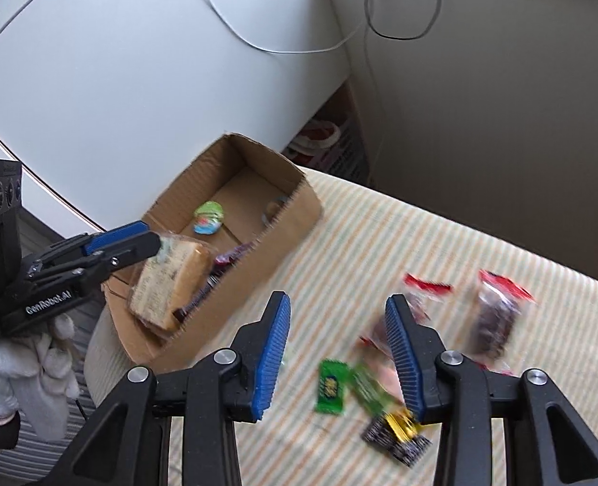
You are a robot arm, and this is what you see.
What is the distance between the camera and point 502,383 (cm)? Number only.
6.3
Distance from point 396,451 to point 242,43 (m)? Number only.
0.564
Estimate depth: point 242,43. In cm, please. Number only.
40.1
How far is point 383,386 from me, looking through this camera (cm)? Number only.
20.9
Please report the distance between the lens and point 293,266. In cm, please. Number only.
29.9
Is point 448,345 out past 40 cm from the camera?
No.
